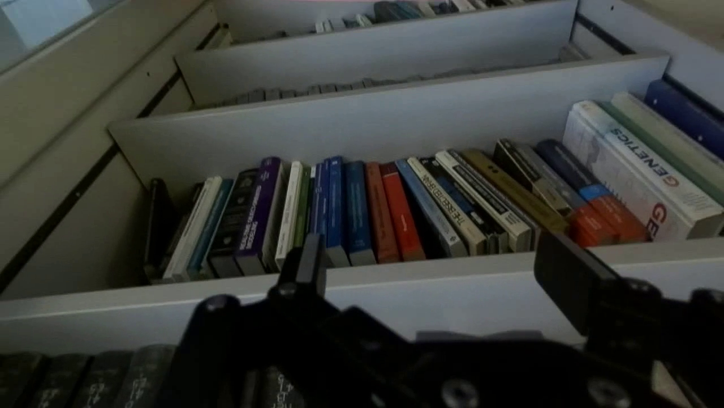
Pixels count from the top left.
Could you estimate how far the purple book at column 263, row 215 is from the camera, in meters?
0.633 meters
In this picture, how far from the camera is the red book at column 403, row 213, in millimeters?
628 millimeters
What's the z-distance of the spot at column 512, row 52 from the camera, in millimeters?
922 millimeters
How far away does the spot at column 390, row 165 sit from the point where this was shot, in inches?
28.9 inches
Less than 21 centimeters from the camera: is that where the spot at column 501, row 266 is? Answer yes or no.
no
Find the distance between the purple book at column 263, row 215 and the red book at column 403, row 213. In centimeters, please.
22.8 centimeters
